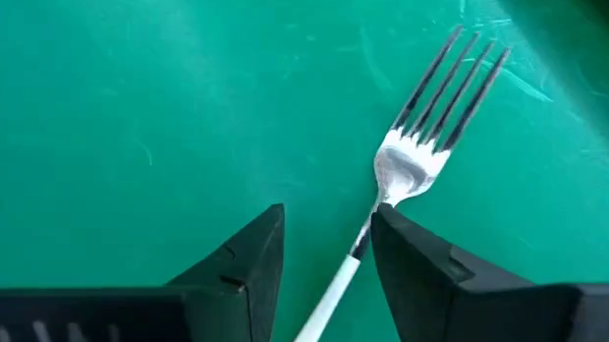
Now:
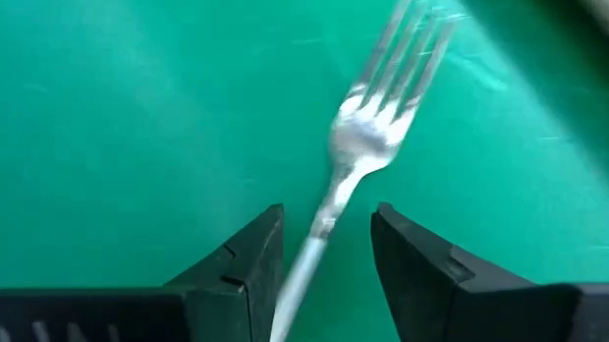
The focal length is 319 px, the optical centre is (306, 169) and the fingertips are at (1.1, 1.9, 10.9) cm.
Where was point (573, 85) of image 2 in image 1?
out of view
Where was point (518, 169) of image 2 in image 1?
[560, 187]
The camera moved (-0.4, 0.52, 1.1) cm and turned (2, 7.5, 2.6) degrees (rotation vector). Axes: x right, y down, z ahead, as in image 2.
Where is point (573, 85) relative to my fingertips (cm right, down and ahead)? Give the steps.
Same point in image 1: out of view, so can't triangulate
Depth by eye ≈ 14.6 cm
Right of the camera ≈ 12.4 cm
Down from the camera ≈ -3.9 cm
Offset = (right, down, depth) − fingertips = (12.4, -3.9, 14.6) − (1.1, 1.9, 10.9) = (11.3, -5.8, 3.7) cm
Between the fingers? no
